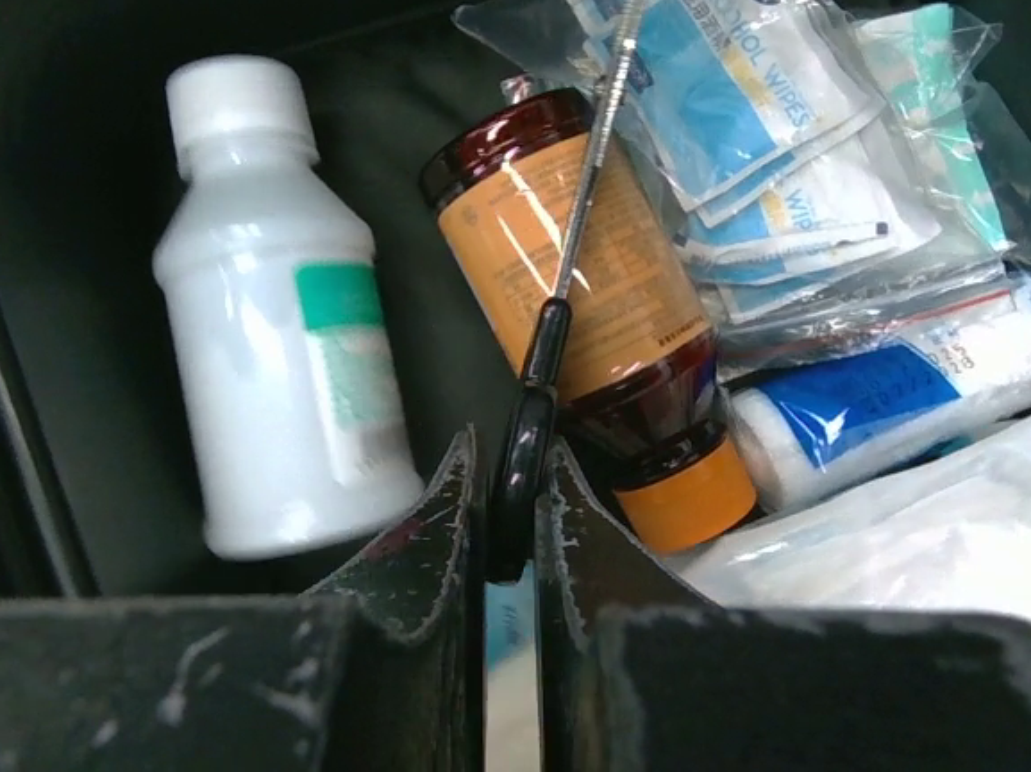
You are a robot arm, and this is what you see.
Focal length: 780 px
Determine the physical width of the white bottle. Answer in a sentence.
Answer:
The physical width of the white bottle comes out to 1.6 inches.
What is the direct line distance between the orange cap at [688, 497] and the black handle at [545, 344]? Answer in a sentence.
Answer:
A string stretched from the orange cap to the black handle would measure 2.0 inches.
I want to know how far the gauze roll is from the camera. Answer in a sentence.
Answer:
From the look of it, the gauze roll is 6.7 inches from the camera.
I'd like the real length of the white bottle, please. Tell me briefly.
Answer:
End to end, the white bottle spans about 4.1 inches.
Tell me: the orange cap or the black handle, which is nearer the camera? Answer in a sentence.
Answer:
Comparing the orange cap with the black handle, the nearer to the camera is the black handle.
